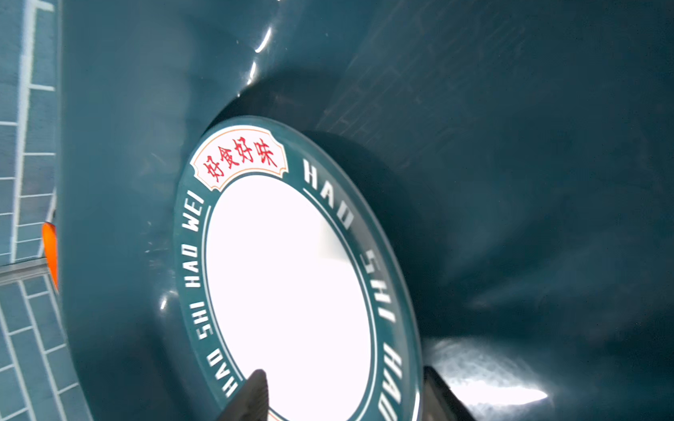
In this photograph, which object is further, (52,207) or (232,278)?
(52,207)

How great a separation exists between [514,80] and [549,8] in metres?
0.016

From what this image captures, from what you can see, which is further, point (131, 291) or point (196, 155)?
point (131, 291)

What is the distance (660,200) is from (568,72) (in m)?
0.038

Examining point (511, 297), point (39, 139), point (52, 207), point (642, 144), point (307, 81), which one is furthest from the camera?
point (52, 207)

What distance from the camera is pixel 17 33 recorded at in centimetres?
22.4

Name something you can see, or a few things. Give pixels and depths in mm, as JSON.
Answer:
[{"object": "plastic bin", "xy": [531, 142], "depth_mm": 80}]

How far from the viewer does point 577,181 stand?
7.5 cm

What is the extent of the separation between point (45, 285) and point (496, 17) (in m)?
0.992

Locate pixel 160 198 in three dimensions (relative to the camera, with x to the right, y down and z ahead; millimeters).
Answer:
(-115, -7, 178)

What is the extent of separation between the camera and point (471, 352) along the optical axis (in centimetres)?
9.8

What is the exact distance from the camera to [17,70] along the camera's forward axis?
9.82 inches

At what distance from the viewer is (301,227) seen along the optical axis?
116 mm

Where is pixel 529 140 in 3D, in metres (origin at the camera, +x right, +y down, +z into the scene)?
(0.057, -0.019, 0.081)

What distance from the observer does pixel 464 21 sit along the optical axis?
0.085m

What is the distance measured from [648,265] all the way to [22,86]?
1.446ft

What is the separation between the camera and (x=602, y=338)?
0.076 metres

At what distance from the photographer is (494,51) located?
8.2 centimetres
